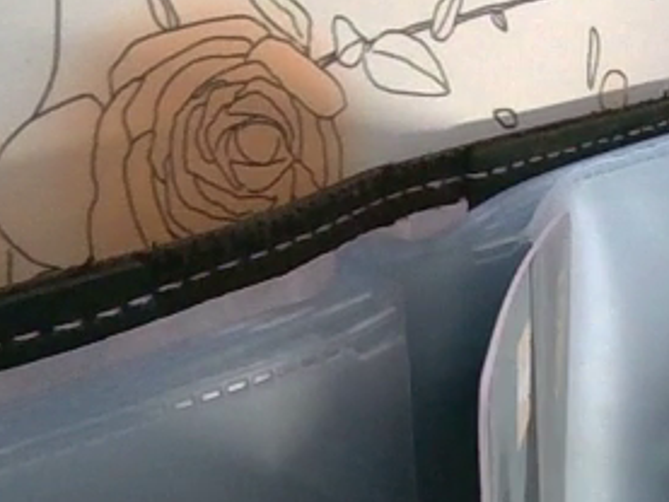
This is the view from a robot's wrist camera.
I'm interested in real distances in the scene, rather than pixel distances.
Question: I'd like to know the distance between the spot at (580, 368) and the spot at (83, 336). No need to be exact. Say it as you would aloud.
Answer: sixty-five millimetres

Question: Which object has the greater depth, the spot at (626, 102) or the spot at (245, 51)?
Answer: the spot at (626, 102)

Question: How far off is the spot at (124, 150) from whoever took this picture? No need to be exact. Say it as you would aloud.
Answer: ninety millimetres

